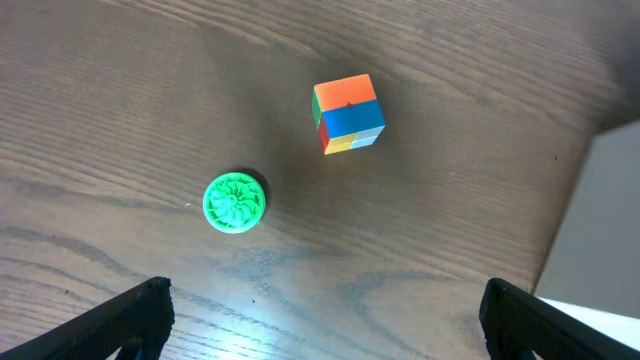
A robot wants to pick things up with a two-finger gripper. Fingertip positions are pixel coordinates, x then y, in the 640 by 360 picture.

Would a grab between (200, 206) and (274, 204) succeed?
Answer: Yes

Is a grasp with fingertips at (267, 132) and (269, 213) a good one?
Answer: No

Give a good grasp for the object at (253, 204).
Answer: [[212, 238], [262, 172]]

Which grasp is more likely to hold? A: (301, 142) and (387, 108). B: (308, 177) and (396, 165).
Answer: A

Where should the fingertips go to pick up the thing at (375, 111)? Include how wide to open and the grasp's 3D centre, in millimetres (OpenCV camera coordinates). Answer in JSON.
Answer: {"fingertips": [[300, 127], [386, 116]], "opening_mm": 81, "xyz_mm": [19, -54, 300]}

